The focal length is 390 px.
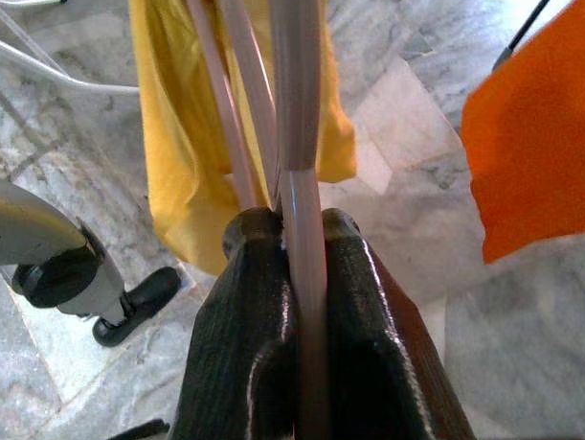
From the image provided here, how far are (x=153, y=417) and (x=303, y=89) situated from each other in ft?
2.55

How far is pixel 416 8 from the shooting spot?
1128 millimetres

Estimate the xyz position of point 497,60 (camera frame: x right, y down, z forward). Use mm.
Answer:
(551, -427, 1027)

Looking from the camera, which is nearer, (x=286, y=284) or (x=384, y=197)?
(x=286, y=284)

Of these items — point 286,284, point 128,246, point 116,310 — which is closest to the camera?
point 286,284

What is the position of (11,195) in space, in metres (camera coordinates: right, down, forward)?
(-0.249, -0.022, 0.338)

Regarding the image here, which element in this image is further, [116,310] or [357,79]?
[357,79]

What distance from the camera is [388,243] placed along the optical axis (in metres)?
0.84

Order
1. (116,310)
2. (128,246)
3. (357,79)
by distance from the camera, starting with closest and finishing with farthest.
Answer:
(116,310)
(128,246)
(357,79)

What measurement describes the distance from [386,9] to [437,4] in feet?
0.51

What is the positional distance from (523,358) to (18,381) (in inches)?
37.89

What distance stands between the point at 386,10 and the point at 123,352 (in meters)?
1.13

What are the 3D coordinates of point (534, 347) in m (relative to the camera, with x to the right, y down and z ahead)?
(0.478, 0.251, 0.761)

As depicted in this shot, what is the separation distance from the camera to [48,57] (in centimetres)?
101.2

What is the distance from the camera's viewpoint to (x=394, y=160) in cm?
92.1

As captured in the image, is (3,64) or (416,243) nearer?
(416,243)

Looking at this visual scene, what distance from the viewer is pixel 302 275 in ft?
0.21

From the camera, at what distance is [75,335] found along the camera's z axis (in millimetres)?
746

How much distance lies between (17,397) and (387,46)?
1.17m

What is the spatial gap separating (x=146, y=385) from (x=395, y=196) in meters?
0.65

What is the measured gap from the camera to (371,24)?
3.606 feet

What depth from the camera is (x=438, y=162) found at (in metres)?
0.92

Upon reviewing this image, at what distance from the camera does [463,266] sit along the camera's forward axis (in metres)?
0.82
